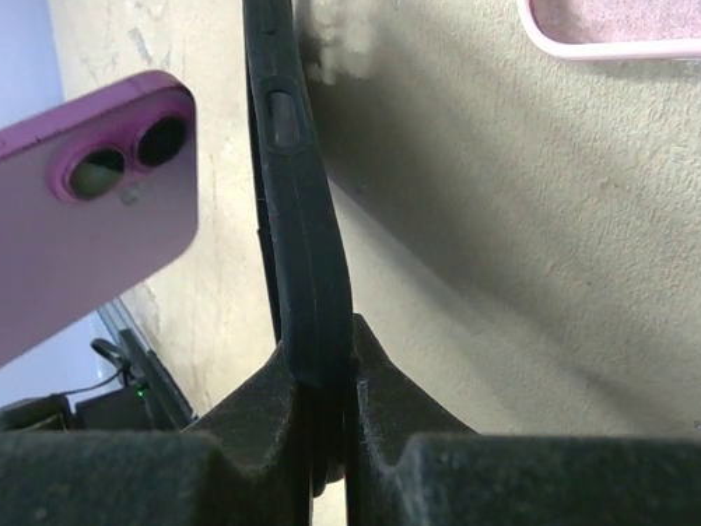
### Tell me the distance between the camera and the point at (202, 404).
43.3 centimeters.

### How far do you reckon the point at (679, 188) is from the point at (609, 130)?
1.8 centimeters.

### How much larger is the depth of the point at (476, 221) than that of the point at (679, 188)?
4.6 centimeters.

